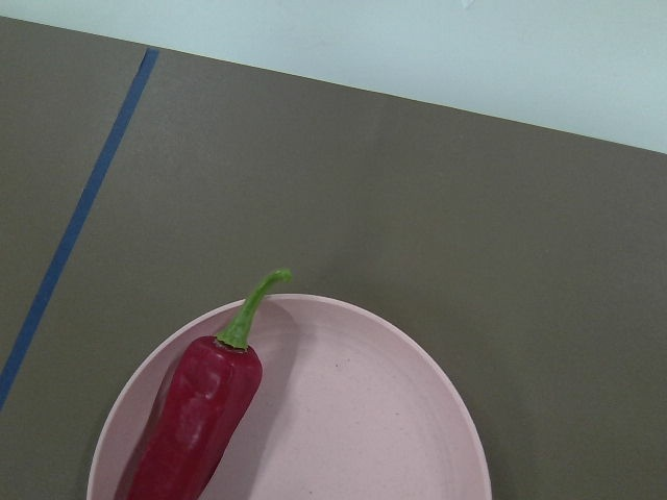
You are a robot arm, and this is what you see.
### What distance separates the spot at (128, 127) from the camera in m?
0.336 m

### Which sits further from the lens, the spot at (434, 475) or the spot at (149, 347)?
the spot at (149, 347)

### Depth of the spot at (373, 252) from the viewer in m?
0.291 m

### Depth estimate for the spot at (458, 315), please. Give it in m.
0.276 m

